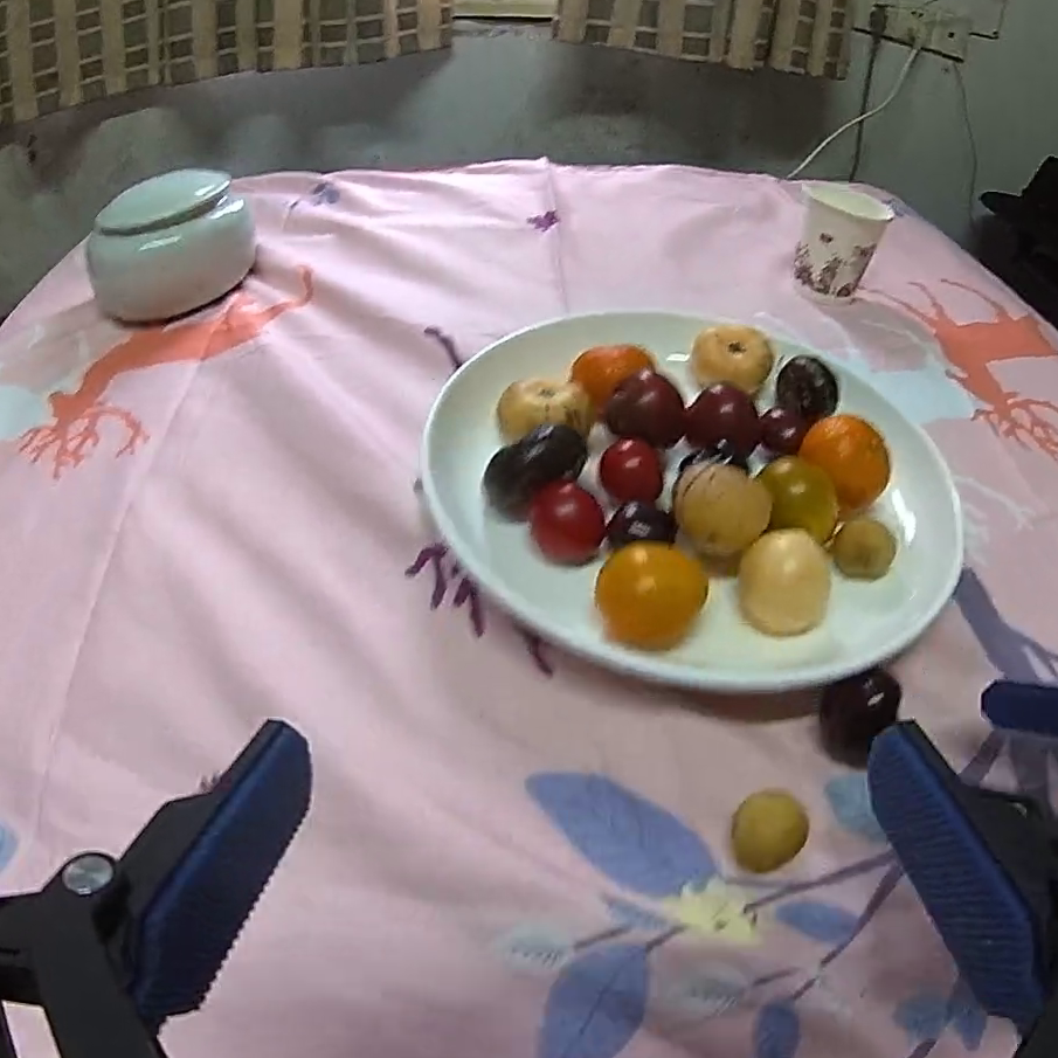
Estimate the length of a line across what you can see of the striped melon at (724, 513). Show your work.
Actual size ≈ 3.9 cm
Edge pixels: (679, 478), (756, 538)
Size in the image = √((756 − 679)² + (538 − 478)²) = 98 px
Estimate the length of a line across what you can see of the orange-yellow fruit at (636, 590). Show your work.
Actual size ≈ 4.0 cm
Edge pixels: (600, 570), (694, 623)
Size in the image = √((694 − 600)² + (623 − 570)²) = 108 px
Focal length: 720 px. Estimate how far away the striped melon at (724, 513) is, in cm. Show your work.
Depth = focal length × actual size / size in the image = 720 × 3.9 / 98 = 28.7 cm
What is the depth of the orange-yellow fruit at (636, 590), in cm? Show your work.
Depth = focal length × actual size / size in the image = 720 × 4.0 / 108 = 26.7 cm
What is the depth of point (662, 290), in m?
0.505
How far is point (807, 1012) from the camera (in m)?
0.177
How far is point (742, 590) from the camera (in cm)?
28.0
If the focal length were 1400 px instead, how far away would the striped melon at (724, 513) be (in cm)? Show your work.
Depth = focal length × actual size / size in the image = 1400 × 3.9 / 98 = 55.7 cm
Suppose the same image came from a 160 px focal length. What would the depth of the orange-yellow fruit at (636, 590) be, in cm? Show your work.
Depth = focal length × actual size / size in the image = 160 × 4.0 / 108 = 5.9 cm
